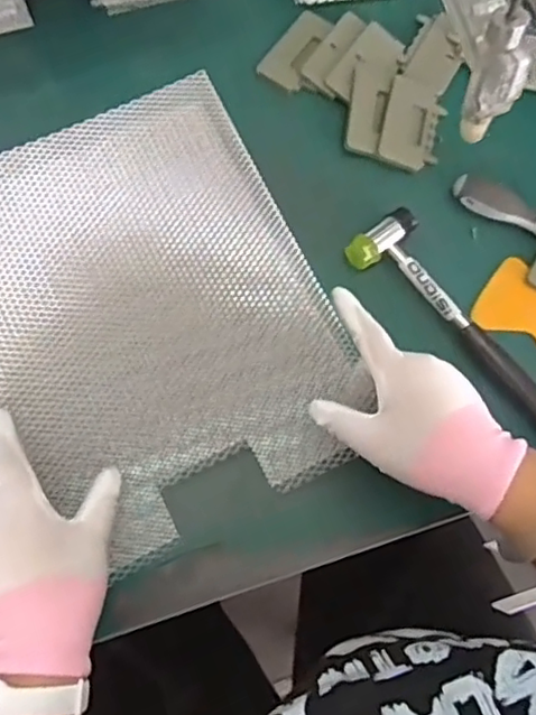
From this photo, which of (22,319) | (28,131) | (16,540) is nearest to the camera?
(16,540)

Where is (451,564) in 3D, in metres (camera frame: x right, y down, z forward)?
(0.175, 0.197, 0.681)

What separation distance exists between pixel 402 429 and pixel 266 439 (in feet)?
0.360

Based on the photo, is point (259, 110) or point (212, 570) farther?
point (259, 110)

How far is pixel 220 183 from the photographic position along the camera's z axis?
54.5 cm

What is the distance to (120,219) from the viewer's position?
53.8 cm

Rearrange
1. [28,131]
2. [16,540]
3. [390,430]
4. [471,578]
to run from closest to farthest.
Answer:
[16,540] → [390,430] → [28,131] → [471,578]

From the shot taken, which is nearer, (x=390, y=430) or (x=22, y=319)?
(x=390, y=430)

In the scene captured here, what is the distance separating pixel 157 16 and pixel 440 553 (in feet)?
1.911

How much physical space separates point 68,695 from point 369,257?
0.371 m

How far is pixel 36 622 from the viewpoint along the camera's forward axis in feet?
1.320

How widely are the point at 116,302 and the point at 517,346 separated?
0.323 meters

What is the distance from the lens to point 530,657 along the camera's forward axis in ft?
1.050

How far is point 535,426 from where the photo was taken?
53.5 centimetres

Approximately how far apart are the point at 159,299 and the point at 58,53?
0.910 ft

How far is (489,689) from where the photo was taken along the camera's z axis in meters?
0.316

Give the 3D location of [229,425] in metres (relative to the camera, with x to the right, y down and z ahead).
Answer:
(-0.030, 0.051, 0.530)

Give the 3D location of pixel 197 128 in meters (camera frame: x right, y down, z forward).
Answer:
(-0.057, -0.185, 0.546)

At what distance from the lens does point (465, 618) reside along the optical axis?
2.177 ft

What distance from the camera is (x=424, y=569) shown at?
693 mm

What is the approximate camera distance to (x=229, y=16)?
2.085ft

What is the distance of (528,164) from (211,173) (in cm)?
28.7

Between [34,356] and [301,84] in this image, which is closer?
[34,356]
